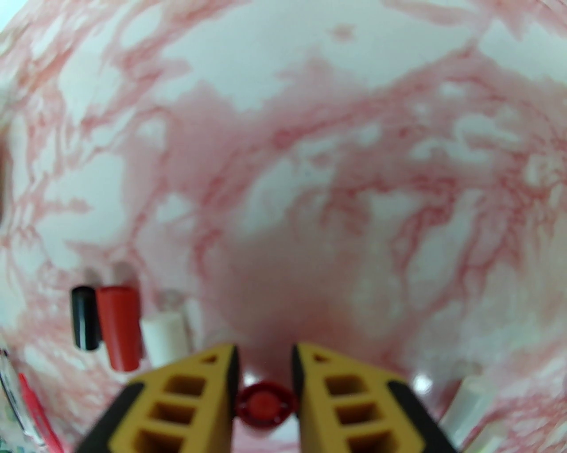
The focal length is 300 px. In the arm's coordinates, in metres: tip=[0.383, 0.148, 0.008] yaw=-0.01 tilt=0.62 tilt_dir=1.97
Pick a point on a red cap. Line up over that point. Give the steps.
Red cap: at (264, 405)
Where the gripper would land: (278, 351)
Gap right in the picture ≈ -0.002 m
Gap up in the picture ≈ -0.019 m
Picture right, in the arm's axes = (cos(yaw), sin(yaw)) = (cos(-0.01), sin(-0.01)) = (1.000, -0.010)
Picture up, in the arm's axes = (-sin(yaw), cos(yaw)) = (0.010, 1.000)
Move = gap right * picture right + gap up * picture up = -0.002 * (1.000, -0.010) + (-0.019) * (0.010, 1.000) = (-0.002, -0.019) m
Goal = tip + move = (0.383, 0.148) + (-0.002, -0.019) = (0.381, 0.129) m
Length of the move = sqrt((-0.002)^2 + (-0.019)^2) = 0.019 m
Lined up before the move (within 0.02 m)? 0.019 < 0.02, so yes
